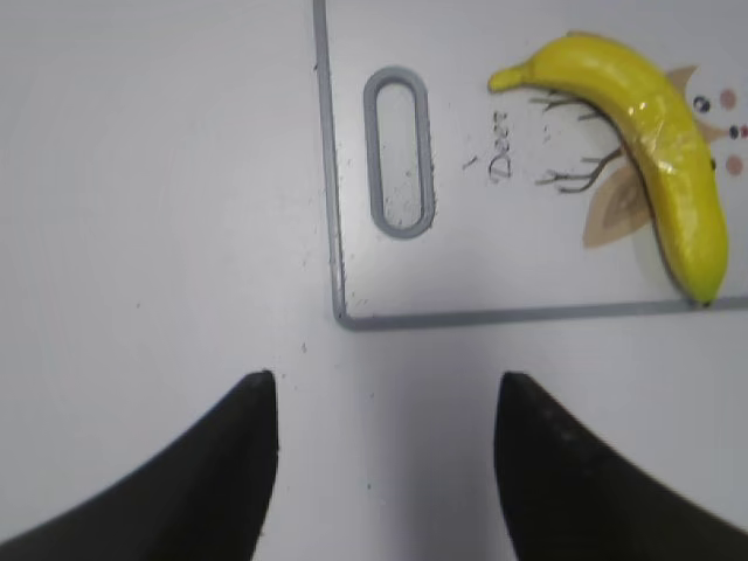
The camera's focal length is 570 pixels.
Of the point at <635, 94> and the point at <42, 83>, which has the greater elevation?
point at <635, 94>

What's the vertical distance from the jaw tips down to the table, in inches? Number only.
9.5

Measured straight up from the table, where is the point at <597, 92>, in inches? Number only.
1.2

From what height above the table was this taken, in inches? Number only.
14.3

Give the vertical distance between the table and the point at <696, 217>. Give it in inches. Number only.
1.4

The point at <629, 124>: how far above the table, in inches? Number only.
1.2

